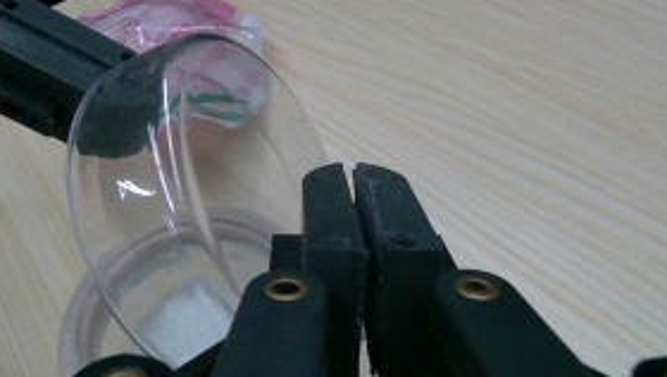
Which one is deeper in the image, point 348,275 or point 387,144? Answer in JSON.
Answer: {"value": "point 387,144"}
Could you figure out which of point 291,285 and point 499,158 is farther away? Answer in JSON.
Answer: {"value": "point 499,158"}
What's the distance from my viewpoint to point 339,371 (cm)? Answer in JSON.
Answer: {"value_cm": 7.9}
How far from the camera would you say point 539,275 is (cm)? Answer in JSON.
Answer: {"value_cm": 25.9}
